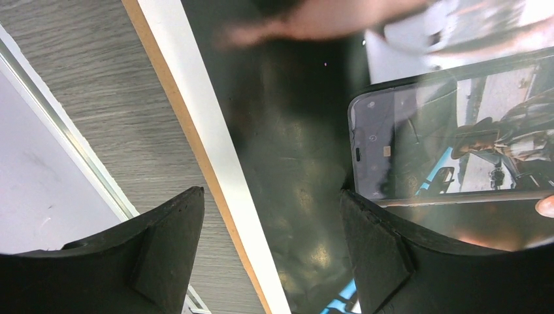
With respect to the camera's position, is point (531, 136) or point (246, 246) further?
point (246, 246)

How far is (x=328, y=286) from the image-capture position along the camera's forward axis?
210 millimetres

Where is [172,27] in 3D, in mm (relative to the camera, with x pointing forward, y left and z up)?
(115, 43, 54)

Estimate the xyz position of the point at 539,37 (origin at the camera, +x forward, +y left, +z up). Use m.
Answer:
(0.093, -0.087, 0.040)

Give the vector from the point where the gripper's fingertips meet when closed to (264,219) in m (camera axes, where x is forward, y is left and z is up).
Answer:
(0.029, 0.005, -0.020)

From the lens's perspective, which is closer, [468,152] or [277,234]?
[468,152]

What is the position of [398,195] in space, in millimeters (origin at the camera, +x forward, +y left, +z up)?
(145, -63, -19)

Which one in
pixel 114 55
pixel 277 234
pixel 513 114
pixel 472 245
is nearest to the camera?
pixel 472 245

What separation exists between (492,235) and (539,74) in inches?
3.50

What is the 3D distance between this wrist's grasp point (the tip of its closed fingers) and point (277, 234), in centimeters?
4.7

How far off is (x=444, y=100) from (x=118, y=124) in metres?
0.160

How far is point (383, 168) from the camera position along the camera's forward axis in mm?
137

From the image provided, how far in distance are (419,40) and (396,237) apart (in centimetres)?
7.0

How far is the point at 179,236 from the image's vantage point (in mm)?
111

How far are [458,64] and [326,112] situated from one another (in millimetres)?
52

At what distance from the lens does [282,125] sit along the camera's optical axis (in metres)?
0.134

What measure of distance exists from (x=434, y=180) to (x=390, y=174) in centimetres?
2.1

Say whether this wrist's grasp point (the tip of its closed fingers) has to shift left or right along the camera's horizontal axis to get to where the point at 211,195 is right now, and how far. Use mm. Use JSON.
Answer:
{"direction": "left", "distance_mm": 38}

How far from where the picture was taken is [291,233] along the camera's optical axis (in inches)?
7.12

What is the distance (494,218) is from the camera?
0.141 metres

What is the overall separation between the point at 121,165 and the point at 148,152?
1.05 inches

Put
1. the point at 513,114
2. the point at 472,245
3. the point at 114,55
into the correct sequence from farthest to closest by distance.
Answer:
the point at 114,55 → the point at 513,114 → the point at 472,245

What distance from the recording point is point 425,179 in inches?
5.33

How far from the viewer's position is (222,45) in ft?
0.382

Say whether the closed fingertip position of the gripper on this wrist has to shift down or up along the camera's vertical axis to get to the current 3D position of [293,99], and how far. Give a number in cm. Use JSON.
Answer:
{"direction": "up", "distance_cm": 4.4}

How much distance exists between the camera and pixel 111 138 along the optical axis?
0.534 feet

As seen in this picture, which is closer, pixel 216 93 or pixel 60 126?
pixel 216 93
